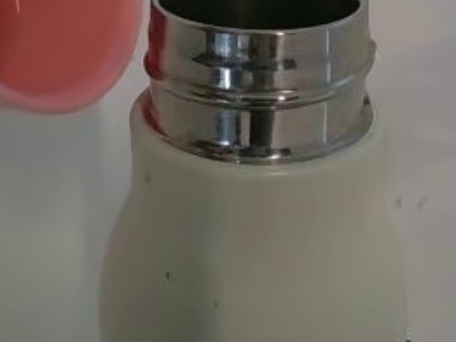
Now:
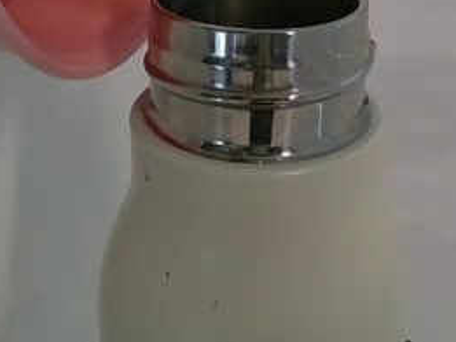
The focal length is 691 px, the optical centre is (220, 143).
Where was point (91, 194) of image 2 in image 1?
hidden
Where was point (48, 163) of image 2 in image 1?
[108, 222]
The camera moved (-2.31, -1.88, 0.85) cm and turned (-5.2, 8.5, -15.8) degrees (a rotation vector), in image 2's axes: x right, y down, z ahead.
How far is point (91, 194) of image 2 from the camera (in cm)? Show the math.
In image 1: hidden, so can't triangulate
Depth ≈ 28.7 cm
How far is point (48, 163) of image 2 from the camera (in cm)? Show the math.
In image 1: (108, 222)
Lens distortion: small
With the camera's turn undone = (108, 222) rotated by (5.2, -8.5, 15.8) degrees = (-8, 112)
Disparity in x = -8 - 48 = -56 px
Pixels from centre = -8 - 220 = -228 px
Depth = (focal length × move right - pixels from centre × move ahead) / disparity = (691 × (-2.31) - (-228) × 0.85) / (-56) = (-1596.21 - (-193.8)) / (-56) = -1402.41 / (-56) = 25.0 cm
